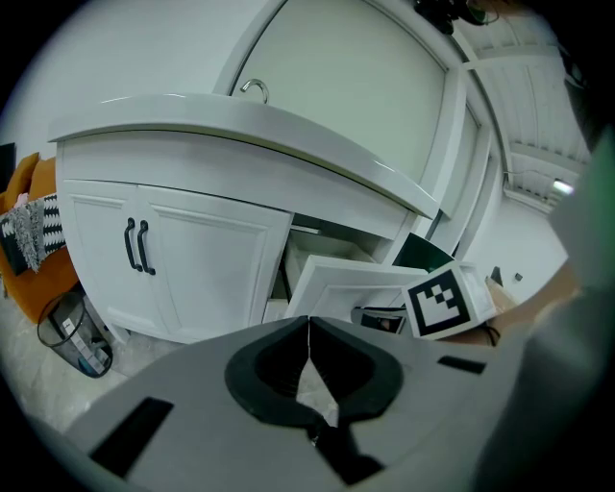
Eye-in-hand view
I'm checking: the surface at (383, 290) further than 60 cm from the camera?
no
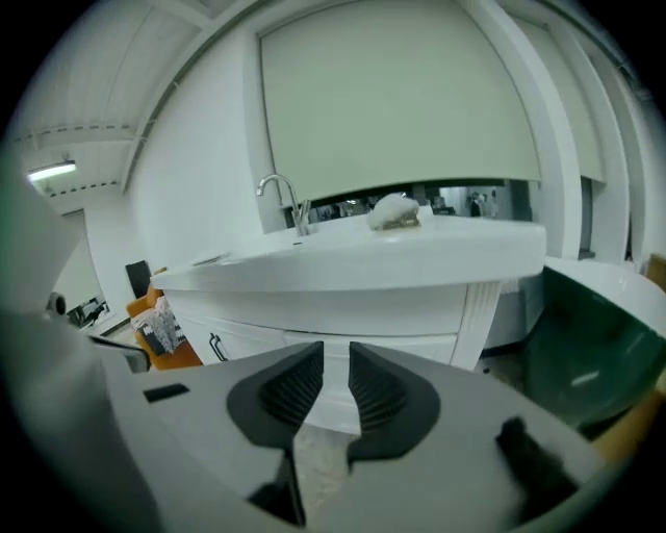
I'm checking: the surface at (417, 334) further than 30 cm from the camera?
no
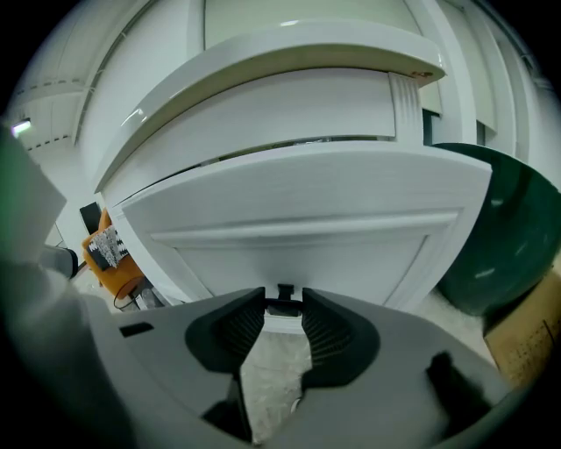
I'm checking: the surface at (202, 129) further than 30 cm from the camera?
no
